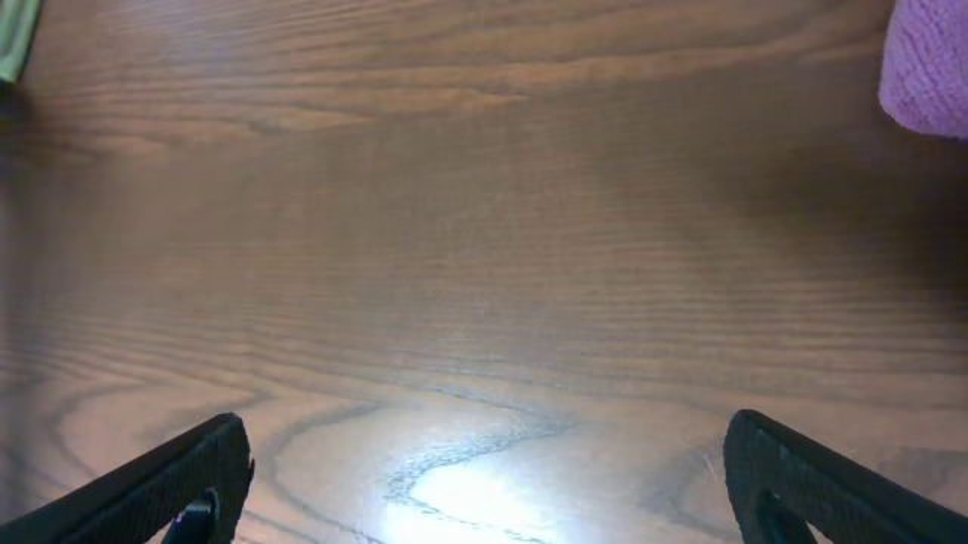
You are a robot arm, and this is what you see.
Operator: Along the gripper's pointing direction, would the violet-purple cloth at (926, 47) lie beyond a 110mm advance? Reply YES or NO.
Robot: YES
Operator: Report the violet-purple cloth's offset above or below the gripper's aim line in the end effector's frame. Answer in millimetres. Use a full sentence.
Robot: To bring the jaws onto the violet-purple cloth vertically in the wrist view, the gripper should travel 71mm up.
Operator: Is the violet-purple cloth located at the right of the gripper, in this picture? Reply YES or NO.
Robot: YES
